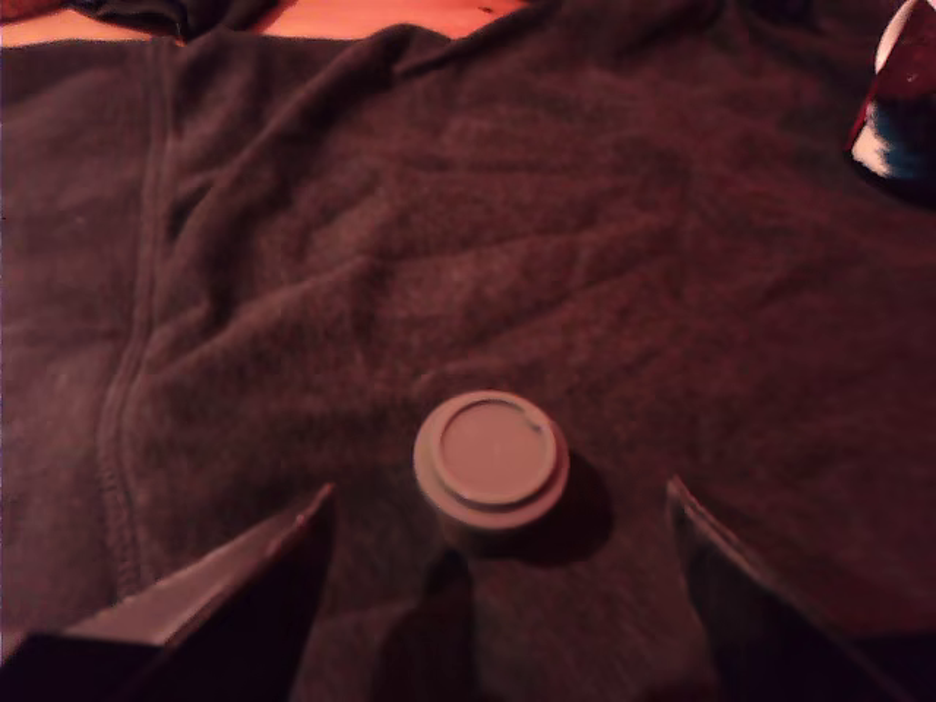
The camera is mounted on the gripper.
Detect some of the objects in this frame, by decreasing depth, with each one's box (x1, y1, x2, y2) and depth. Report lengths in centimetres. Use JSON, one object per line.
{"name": "red blue white cup", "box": [850, 0, 936, 206], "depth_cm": 30.9}
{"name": "dark cloth garment", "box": [1, 0, 936, 701], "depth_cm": 22.3}
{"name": "white round lidded jar", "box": [414, 390, 570, 550], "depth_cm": 15.1}

